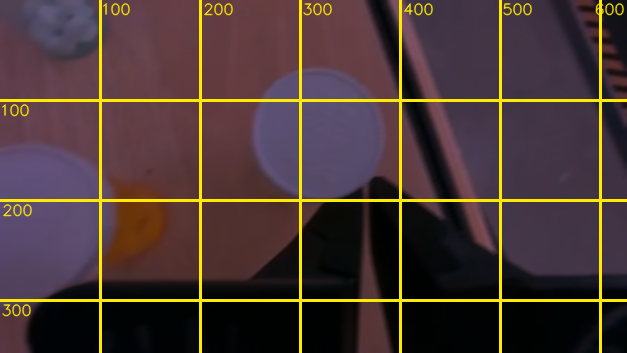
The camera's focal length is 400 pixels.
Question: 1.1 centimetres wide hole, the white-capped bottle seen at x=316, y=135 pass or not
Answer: No

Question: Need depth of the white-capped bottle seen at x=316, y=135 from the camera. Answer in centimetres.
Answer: About 7.7 centimetres

